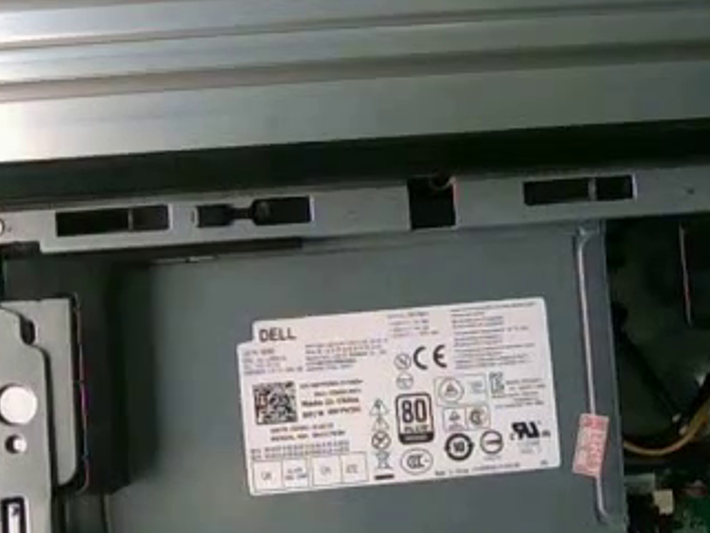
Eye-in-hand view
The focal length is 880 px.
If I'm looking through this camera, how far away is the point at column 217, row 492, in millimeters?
about 212 mm
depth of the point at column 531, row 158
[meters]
about 0.212 m
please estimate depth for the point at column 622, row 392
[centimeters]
about 36.6 cm
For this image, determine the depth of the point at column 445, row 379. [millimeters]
about 217 mm
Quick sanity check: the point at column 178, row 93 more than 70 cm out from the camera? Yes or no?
no
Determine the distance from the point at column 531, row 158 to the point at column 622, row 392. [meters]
about 0.187 m
